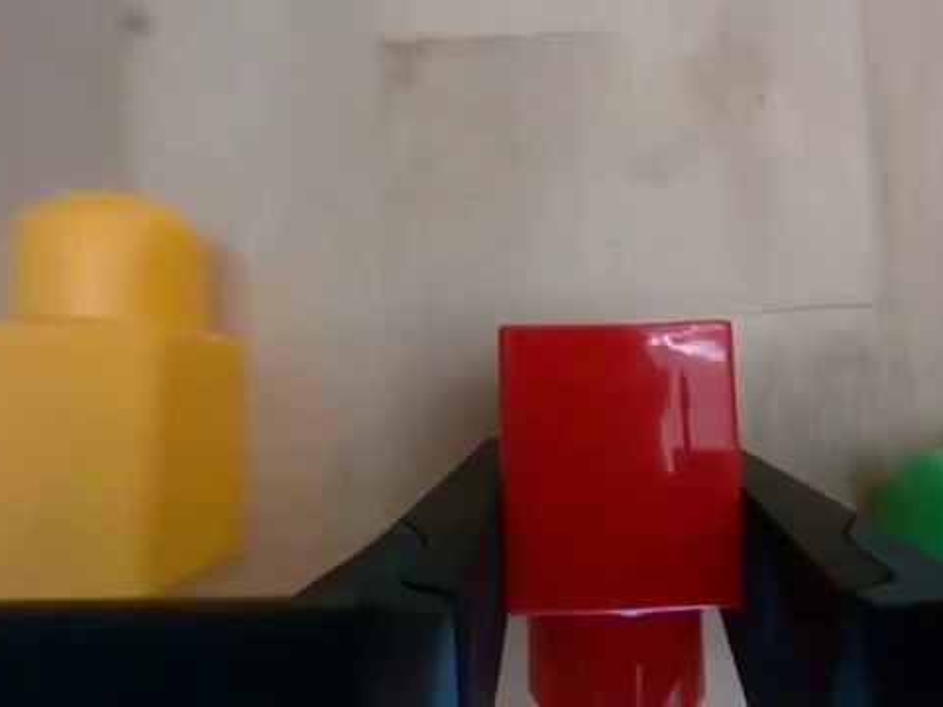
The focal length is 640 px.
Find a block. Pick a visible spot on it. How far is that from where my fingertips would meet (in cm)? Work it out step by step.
Where the fingertips would meet: pixel (608, 465), depth ≈ 10.9 cm
Block: pixel (623, 511), depth ≈ 8.1 cm
Ahead = object depth − fingertip depth = 8.1 − 10.9 = -2.8 cm
Right of the fingertips ≈ -0.1 cm
Down from the fingertips ≈ 0.1 cm
Straight-line distance = √(ahead² + right² + down²) = √((-2.8)² + (-0.1)² + 0.1²) = 2.8 cm
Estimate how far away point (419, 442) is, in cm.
11.8
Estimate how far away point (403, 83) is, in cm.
12.2
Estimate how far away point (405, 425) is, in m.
0.118
